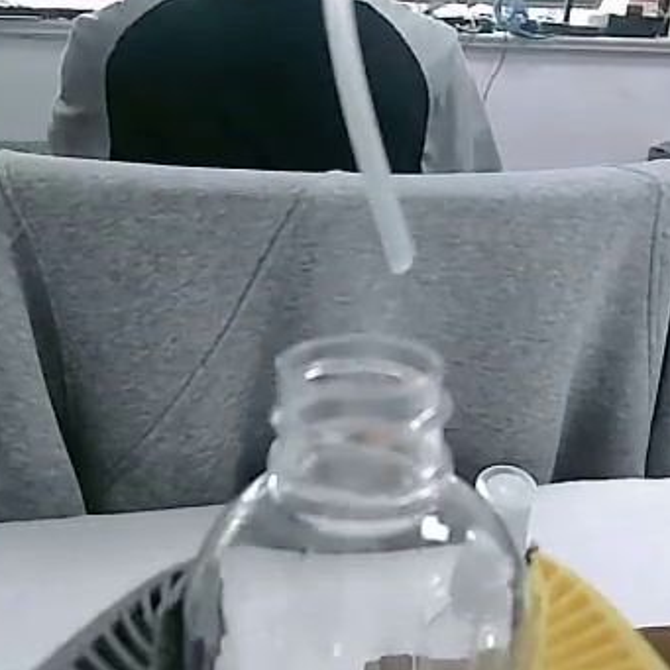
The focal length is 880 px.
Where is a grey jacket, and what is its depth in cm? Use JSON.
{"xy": [107, 309], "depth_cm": 51.2}
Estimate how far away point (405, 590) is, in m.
0.10
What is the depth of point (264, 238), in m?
0.49
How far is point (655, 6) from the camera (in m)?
2.22
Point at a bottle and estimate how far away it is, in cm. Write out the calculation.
Position in the image: (354, 600)
Edges: (185, 598), (525, 598)
Apparent span = 525 - 185 = 340 px
Physical span ~ 4.3 cm
Distance from the camera = focal length * physical span / apparent span = 880 * 4.3 / 340 = 11.1 cm
